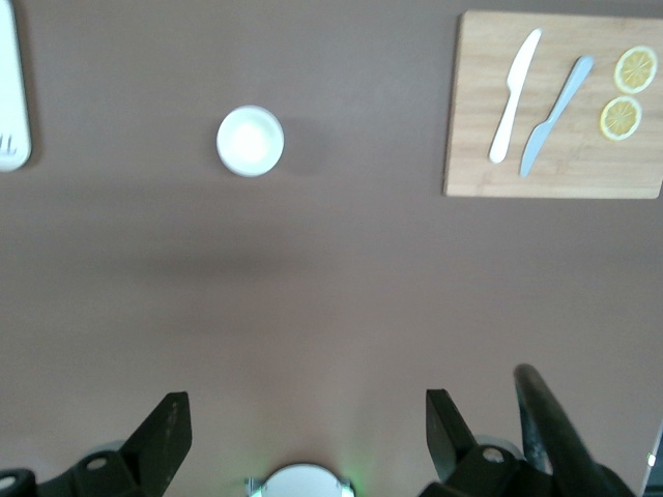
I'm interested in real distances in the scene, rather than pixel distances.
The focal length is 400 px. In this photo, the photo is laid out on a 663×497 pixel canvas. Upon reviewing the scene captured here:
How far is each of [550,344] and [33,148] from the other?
832mm

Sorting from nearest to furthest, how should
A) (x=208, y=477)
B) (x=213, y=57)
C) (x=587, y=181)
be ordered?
(x=213, y=57)
(x=587, y=181)
(x=208, y=477)

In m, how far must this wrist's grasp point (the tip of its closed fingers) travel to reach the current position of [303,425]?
0.572

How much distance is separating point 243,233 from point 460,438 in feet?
1.645

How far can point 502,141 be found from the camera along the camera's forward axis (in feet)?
1.839

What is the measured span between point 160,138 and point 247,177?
125mm

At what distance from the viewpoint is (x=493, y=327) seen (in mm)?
654

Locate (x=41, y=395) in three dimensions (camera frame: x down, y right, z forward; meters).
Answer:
(0.230, -0.463, 0.629)

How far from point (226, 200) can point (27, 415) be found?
1.587 ft

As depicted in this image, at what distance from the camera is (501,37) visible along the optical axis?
522 millimetres

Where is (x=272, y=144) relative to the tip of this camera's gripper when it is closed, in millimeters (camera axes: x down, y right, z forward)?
(-186, -62, 316)

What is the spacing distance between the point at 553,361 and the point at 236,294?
54.4 cm

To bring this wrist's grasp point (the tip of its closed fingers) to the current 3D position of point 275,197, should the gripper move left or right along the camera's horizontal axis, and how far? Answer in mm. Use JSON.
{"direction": "left", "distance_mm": 73}

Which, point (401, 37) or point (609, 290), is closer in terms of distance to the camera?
point (401, 37)

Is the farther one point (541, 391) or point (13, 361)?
point (13, 361)

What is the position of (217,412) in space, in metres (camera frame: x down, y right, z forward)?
(0.270, -0.194, 0.661)

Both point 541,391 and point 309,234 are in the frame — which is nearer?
point 541,391

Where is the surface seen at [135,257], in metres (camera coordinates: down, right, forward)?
(0.010, -0.288, 0.578)

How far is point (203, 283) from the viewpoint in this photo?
23.49 inches

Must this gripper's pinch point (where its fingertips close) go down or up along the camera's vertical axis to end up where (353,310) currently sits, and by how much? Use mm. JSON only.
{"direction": "down", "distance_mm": 34}

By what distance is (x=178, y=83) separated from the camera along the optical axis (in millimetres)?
519

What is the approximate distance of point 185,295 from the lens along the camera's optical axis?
600 mm

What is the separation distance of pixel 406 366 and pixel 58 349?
0.547 m

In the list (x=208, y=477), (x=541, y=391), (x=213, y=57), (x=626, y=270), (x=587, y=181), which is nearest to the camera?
(x=541, y=391)

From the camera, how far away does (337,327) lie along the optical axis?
0.633 meters

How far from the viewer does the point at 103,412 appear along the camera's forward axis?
646 mm

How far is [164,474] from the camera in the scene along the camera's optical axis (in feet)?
0.413
